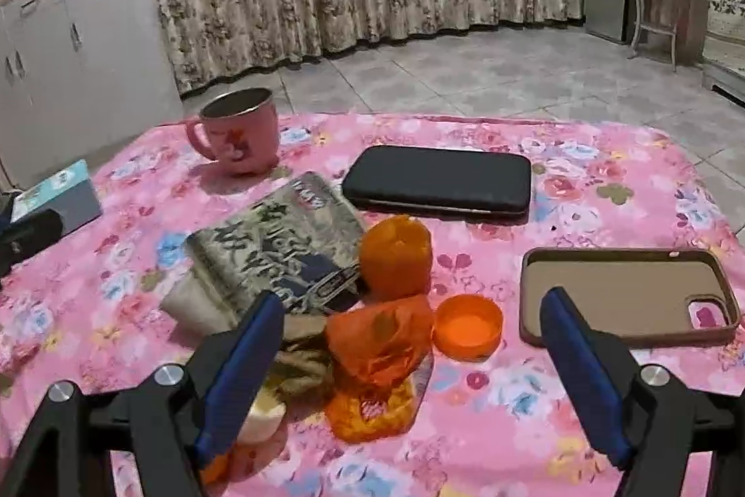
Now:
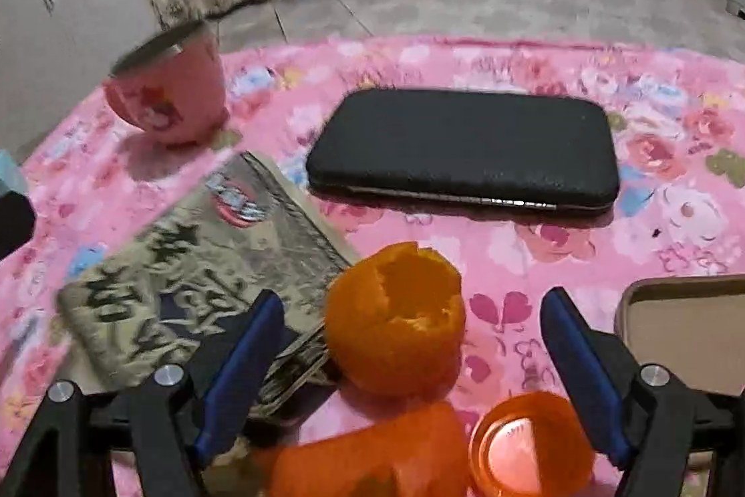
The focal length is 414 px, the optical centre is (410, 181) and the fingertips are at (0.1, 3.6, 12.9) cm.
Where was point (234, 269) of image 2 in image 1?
[306, 231]
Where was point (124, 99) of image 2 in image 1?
[205, 136]
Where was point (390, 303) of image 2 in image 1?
[395, 236]
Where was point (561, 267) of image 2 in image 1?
[491, 244]
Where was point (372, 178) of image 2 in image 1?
[382, 195]
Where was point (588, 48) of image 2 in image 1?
[531, 123]
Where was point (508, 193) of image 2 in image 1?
[462, 204]
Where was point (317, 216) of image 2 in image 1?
[353, 210]
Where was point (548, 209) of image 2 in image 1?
[486, 214]
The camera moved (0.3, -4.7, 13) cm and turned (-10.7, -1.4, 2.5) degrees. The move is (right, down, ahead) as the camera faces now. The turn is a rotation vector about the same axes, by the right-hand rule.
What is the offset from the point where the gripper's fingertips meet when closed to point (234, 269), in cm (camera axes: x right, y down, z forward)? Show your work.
Match in image 1: (306, 231)
Lens distortion: noticeable, but triangulation still works here
Without the rotation = (306, 231) rotated by (10.7, 1.4, -2.5) degrees = (318, 158)
Parallax in y = 158 - 269 = -111 px
Pixels from centre = 158 - 181 = -23 px
Depth = (focal length × move down - pixels from centre × move ahead) / parallax = (414 × (-4.7) - (-23) × 13) / (-111) = (-1945.8 - (-299)) / (-111) = -1646.8 / (-111) = 14.8 cm
Right of the camera ≈ -6.9 cm
Down from the camera ≈ 3.5 cm
Offset = (right, down, depth) - fingertips = (-6.9, 3.5, 14.8) - (0.1, 3.6, 12.9) = (-7.0, -0.1, 1.9) cm
Is that point where the fingertips would close? no
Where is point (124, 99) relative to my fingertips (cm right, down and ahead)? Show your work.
Match in image 1: (205, 136)
Lens distortion: too large to triangulate
Depth ≈ 21.9 cm
Right of the camera ≈ -18.7 cm
Down from the camera ≈ -5.4 cm
Offset = (right, down, depth) - fingertips = (-18.7, -5.4, 21.9) - (0.1, 3.6, 12.9) = (-18.8, -9.0, 9.0) cm
Is that point where the fingertips would close? no
